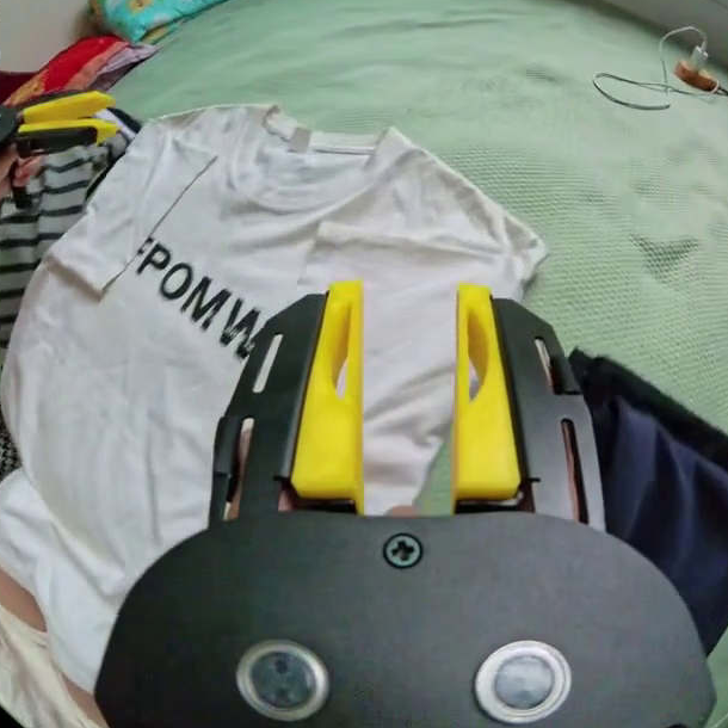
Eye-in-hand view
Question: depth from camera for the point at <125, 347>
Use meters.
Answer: about 0.278 meters

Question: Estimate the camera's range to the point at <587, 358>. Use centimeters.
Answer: about 19.3 centimeters

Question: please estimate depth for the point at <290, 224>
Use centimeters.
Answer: about 27.5 centimeters

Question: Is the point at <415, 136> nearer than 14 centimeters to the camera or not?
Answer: no

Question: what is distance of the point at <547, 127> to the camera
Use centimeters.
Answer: about 27.9 centimeters

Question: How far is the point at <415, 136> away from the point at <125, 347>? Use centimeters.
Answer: about 35.8 centimeters

